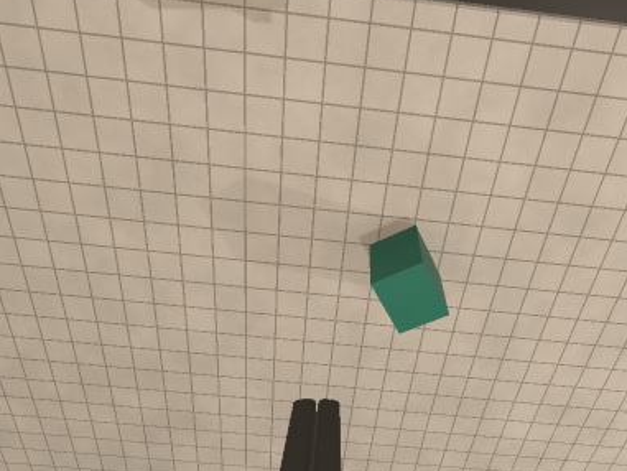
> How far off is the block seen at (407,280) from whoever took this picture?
approx. 39.7 cm
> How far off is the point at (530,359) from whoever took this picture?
approx. 50.1 cm
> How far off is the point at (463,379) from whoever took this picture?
approx. 51.9 cm
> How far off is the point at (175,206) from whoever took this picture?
approx. 45.2 cm
